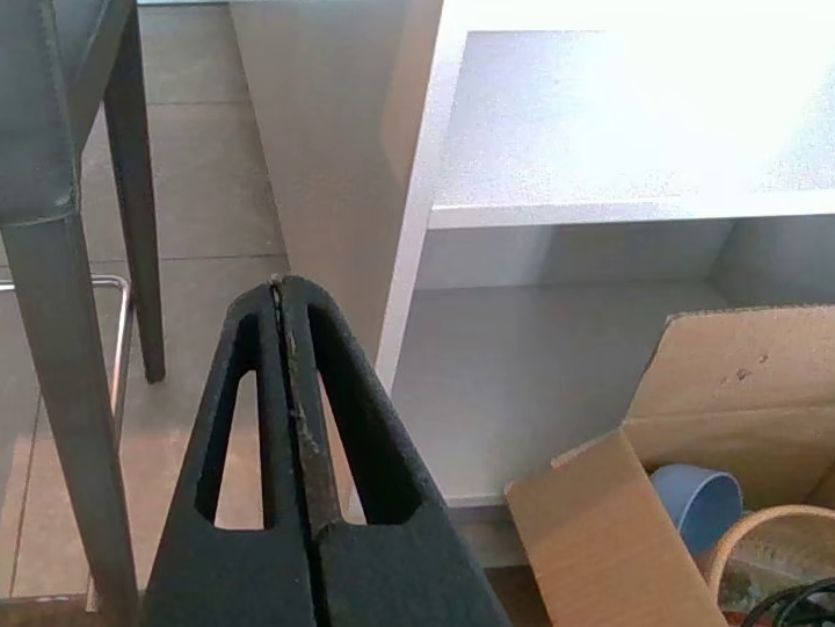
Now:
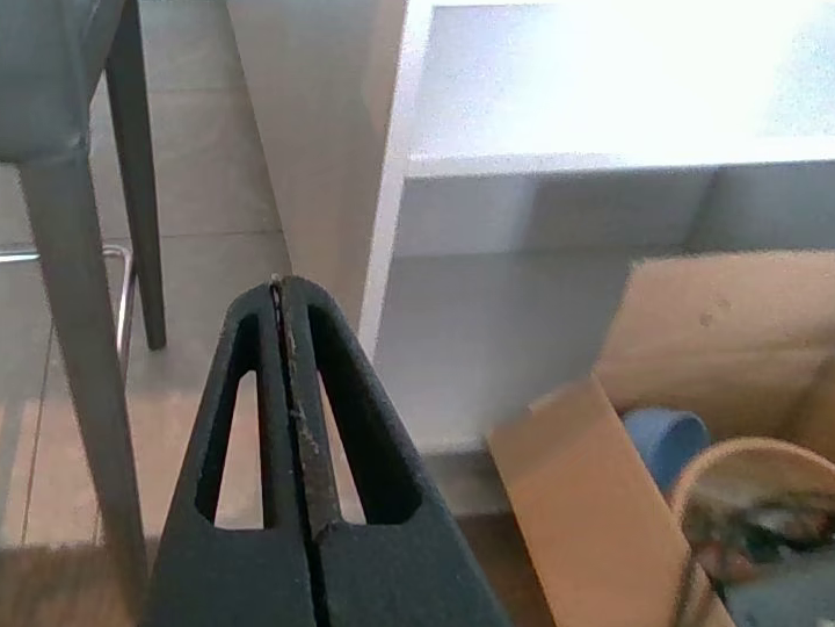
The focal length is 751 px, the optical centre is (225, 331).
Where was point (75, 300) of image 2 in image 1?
[65, 366]
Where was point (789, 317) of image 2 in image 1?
[832, 373]
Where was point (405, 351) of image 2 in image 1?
[417, 393]
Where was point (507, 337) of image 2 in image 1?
[524, 379]
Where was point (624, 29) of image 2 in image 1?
[657, 61]
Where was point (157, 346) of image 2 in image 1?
[155, 379]
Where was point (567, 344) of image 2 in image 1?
[588, 388]
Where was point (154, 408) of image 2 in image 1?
[151, 446]
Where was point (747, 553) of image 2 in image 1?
out of view
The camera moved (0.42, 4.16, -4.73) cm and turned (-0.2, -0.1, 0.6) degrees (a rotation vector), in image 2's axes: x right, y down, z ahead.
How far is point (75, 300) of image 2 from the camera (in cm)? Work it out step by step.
Match in image 1: (65, 366)
Lens distortion: small
Corrected for the turn = (65, 366) rotated by (0.2, 0.1, -0.6) degrees = (67, 365)
Shift in y = 365 - 300 = 65 px
Pixels from centre = 365 - 331 = 34 px
Depth = (focal length * move down - pixels from centre * move ahead) / shift = (751 * 4.16 - 34 * (-4.73)) / 65 = (3124.16 - (-160.82)) / 65 = 3284.98 / 65 = 50.5 cm
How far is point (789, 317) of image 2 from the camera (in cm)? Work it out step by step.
Match in image 1: (832, 373)
Lens distortion: small
Corrected for the turn = (832, 373) rotated by (0.2, 0.1, -0.6) degrees = (834, 364)
Shift in y = 364 - 317 = 47 px
Pixels from centre = 364 - 331 = 33 px
Depth = (focal length * move down - pixels from centre * move ahead) / shift = (751 * 4.16 - 33 * (-4.73)) / 47 = (3124.16 - (-156.09)) / 47 = 3280.25 / 47 = 69.8 cm
